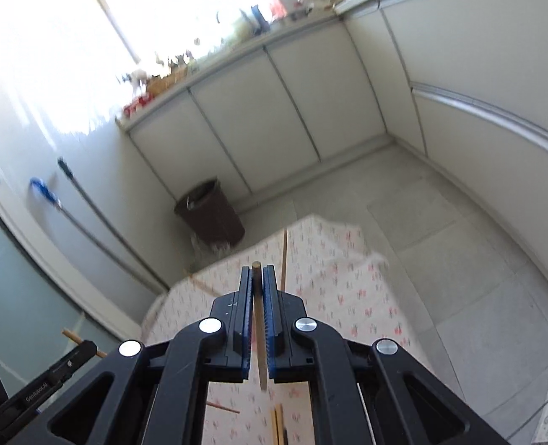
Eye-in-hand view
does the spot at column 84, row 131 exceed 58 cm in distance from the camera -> yes
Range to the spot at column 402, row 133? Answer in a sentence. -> It's 105 cm away.
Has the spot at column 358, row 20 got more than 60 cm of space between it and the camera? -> yes
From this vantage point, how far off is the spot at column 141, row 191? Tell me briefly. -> Roughly 110 cm.
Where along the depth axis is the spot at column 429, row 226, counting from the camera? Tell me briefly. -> Somewhere near 78 cm.
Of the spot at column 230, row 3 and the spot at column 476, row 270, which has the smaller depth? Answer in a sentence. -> The closer one is the spot at column 476, row 270.
